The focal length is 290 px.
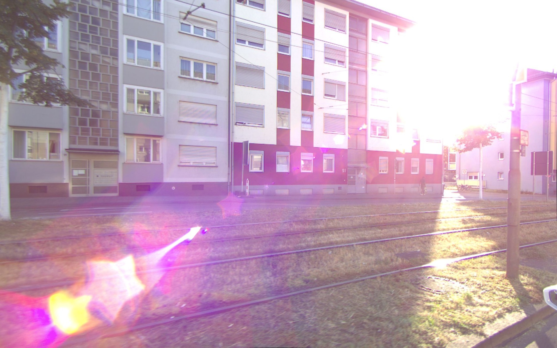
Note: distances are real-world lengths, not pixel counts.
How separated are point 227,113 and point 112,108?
6882mm

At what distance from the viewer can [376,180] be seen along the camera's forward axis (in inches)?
1037

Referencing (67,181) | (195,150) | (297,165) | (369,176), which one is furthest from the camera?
(369,176)

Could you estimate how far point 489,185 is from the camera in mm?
43005

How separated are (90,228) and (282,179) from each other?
52.3 ft

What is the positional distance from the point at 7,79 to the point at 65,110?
9.78 m

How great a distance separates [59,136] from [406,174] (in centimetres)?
2746

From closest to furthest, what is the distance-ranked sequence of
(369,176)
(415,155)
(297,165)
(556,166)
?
(297,165) → (369,176) → (415,155) → (556,166)

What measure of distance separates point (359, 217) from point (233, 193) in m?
12.2

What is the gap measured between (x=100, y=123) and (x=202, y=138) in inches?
248

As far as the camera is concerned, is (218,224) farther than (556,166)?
No

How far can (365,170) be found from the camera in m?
25.8

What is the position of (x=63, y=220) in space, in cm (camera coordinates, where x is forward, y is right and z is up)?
(795, -606, -119)

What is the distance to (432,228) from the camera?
7.41 meters

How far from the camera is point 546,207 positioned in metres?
12.7

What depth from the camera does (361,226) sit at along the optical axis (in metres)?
7.46

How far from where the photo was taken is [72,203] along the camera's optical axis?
1374 centimetres

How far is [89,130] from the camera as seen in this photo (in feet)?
53.3

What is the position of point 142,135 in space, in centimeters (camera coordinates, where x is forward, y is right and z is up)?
(1812, -878, 245)

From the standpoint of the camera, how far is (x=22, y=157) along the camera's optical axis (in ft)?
48.5

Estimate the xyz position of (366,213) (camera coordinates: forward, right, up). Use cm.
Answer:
(969, 292, -122)

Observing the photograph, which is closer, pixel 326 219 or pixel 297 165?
pixel 326 219

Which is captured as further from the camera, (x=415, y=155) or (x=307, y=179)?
(x=415, y=155)
